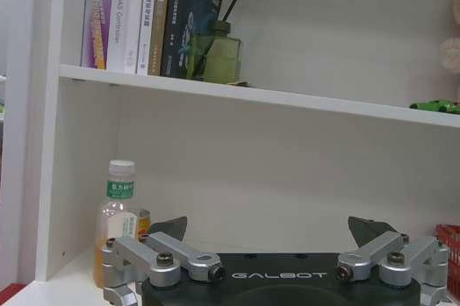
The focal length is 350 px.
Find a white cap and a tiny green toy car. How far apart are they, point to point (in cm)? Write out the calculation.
White cap: pixel (119, 167), depth ≈ 54.6 cm
Tiny green toy car: pixel (443, 106), depth ≈ 55.7 cm
Difference in the image plane ≈ 52.9 cm
Depth difference = 55.7 − 54.6 = 1.1 cm
Distance = √(difference in the image plane² + depth difference²) = √(52.9² + 1.1²) = 52.9 cm
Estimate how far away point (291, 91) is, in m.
0.75
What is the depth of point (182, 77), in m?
0.60
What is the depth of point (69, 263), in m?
0.62
